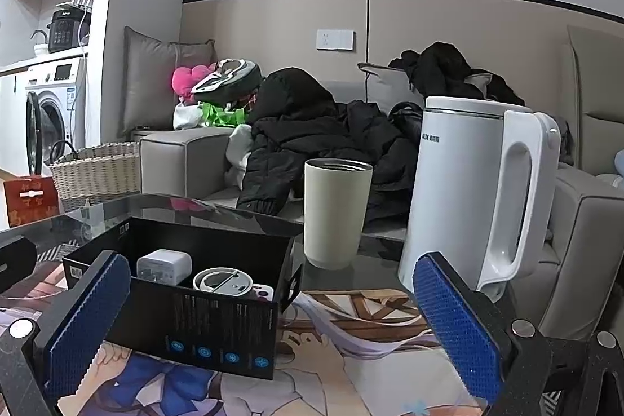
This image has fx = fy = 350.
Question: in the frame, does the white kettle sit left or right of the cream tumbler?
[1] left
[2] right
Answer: 2

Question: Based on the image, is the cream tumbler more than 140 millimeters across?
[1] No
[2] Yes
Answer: 1

